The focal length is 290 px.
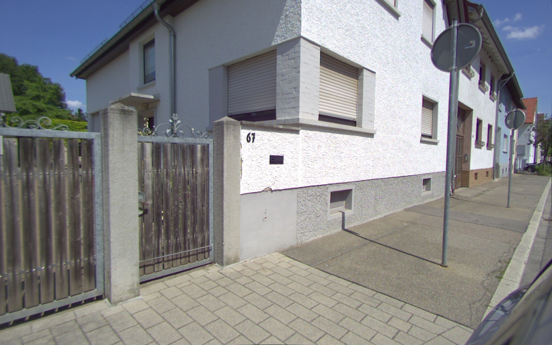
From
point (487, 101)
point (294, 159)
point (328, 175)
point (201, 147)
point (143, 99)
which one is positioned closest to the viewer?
point (201, 147)

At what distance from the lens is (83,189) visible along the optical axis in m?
2.68

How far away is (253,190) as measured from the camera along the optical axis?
387 centimetres

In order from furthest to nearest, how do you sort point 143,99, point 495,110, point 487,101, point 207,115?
point 495,110 → point 487,101 → point 143,99 → point 207,115

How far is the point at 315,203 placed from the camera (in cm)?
490

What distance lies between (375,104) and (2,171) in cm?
615

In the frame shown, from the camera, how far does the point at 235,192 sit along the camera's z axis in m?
3.61

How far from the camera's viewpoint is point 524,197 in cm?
1114

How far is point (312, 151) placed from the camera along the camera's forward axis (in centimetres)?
477

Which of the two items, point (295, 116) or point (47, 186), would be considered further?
point (295, 116)

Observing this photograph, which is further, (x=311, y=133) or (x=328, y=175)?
(x=328, y=175)

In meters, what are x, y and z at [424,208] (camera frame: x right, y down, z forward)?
(4.27, 1.05, 8.00)

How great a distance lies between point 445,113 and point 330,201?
24.2 feet

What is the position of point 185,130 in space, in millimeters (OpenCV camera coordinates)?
(-1007, -433, 3305)

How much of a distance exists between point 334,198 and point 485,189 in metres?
11.2

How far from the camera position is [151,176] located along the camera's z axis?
3.12 m

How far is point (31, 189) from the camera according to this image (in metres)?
2.42

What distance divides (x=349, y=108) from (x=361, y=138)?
66 centimetres

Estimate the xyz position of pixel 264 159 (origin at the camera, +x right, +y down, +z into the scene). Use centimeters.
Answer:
(-12, -12, 398)

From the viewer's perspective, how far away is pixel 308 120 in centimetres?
456

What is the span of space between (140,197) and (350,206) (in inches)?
164

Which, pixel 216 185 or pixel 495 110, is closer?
pixel 216 185

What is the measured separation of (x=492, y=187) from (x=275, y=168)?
14.9m
